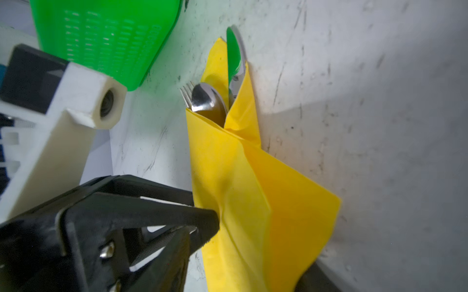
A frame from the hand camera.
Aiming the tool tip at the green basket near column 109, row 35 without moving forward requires 4.2 inches to the left and 4.0 inches up.
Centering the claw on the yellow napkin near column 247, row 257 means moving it 0.4 inches to the right and 0.3 inches down.
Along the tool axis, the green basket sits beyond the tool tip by 4.4 inches.
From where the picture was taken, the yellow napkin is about 3.6 inches away.
